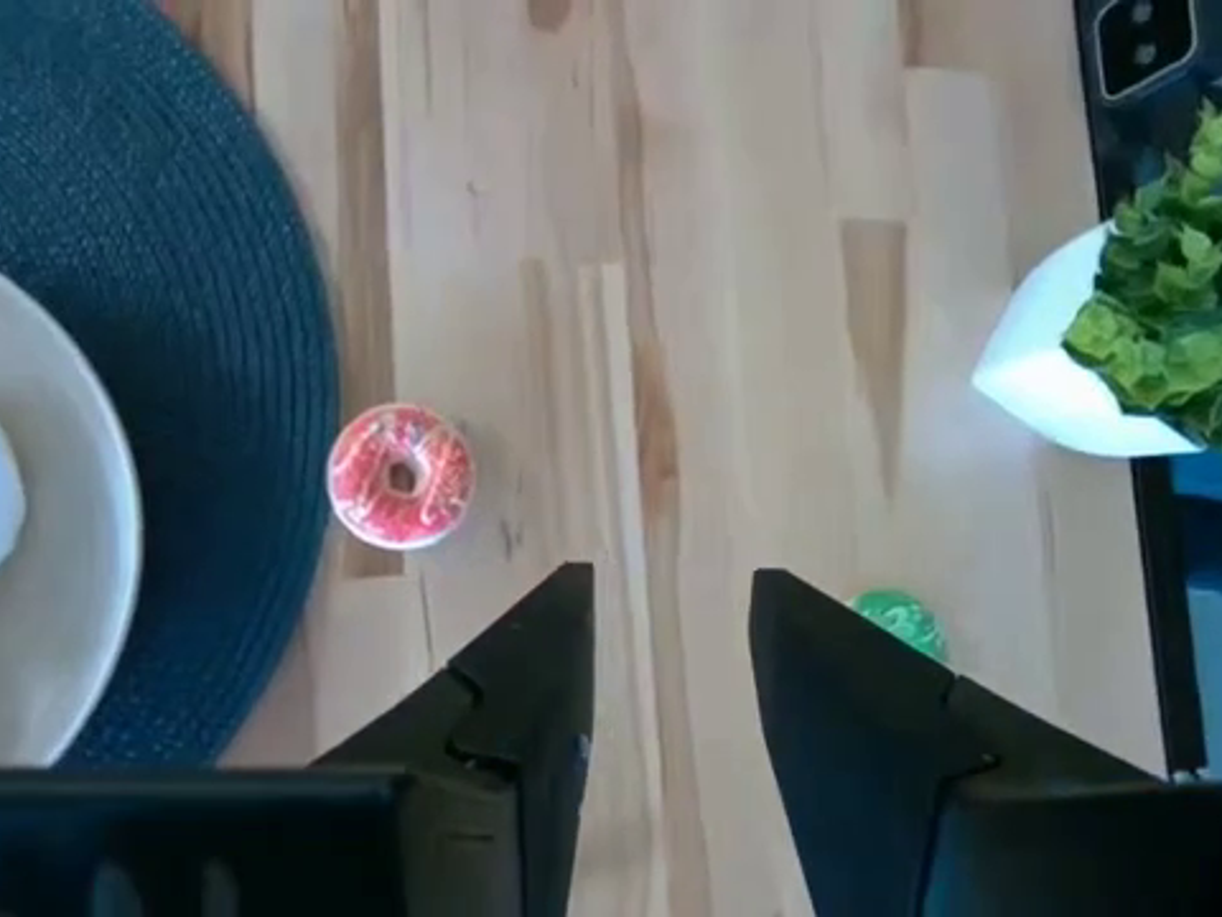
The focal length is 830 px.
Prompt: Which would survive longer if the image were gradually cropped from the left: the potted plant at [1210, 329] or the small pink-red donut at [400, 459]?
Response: the potted plant

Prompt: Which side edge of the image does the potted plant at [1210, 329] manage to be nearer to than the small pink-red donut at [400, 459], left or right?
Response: right

